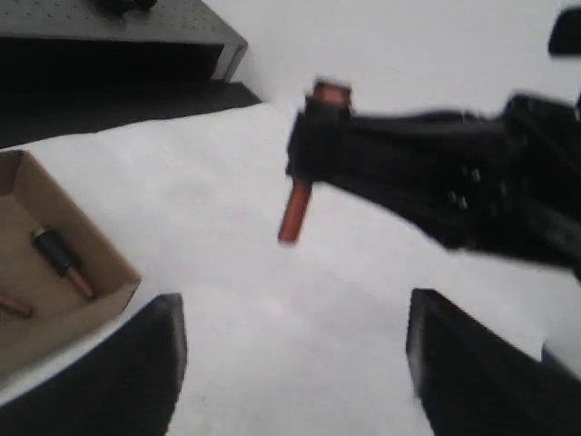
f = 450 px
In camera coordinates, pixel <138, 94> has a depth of 0.583 m.
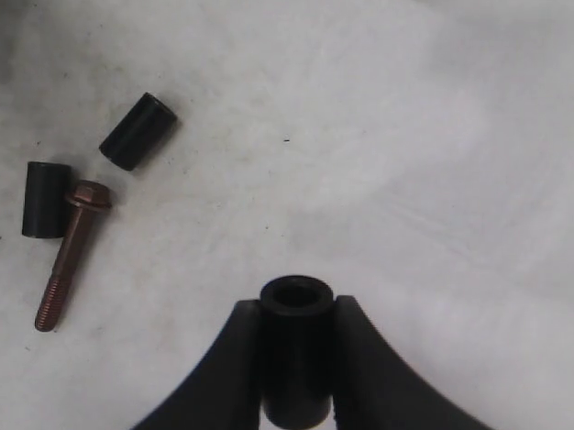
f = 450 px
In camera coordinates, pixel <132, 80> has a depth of 0.202 m.
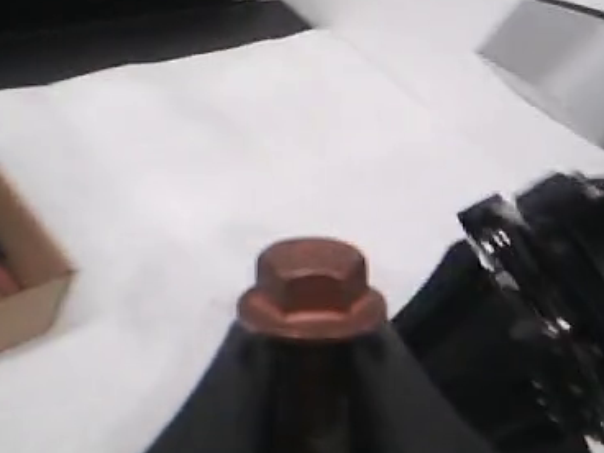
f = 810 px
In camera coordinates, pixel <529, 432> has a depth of 0.275 m.
